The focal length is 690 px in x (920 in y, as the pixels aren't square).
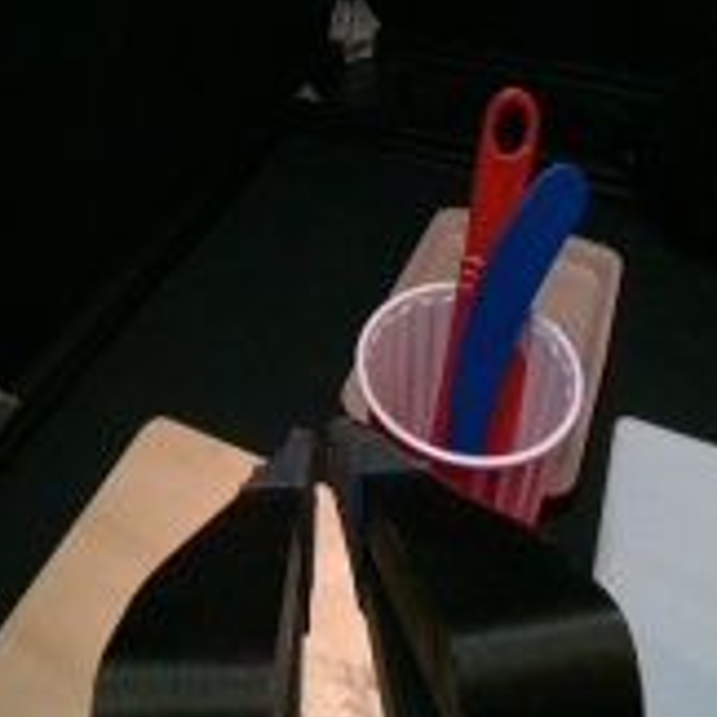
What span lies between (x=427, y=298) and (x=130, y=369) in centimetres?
24.5

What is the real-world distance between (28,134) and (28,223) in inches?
1.69

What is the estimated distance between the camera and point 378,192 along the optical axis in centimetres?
63.3

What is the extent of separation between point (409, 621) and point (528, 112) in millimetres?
272

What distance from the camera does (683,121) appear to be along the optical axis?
23.55 inches

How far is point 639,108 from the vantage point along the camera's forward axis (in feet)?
2.376

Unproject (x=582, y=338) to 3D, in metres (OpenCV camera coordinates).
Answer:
(0.157, -0.011, 0.499)

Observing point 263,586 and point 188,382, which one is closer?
point 263,586

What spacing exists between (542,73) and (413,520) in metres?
0.746

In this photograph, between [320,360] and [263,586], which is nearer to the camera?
[263,586]

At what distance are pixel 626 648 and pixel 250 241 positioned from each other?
0.535 m

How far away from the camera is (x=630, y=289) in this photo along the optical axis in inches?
21.14

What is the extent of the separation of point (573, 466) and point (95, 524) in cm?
27.2

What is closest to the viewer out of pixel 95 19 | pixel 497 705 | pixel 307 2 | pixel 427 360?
pixel 497 705

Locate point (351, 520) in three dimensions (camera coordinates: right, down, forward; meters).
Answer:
(-0.001, 0.022, 0.129)

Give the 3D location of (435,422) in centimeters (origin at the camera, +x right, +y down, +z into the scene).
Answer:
(3.8, 2.4, 35.2)

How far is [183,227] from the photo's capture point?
1.877 feet

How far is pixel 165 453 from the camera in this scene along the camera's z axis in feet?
0.929

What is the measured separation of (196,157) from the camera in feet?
1.962

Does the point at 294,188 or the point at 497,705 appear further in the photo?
the point at 294,188

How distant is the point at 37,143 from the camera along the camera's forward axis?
43.2 centimetres

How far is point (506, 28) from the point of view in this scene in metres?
0.801

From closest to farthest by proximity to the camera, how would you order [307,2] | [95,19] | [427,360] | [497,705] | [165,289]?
[497,705] < [427,360] < [95,19] < [165,289] < [307,2]
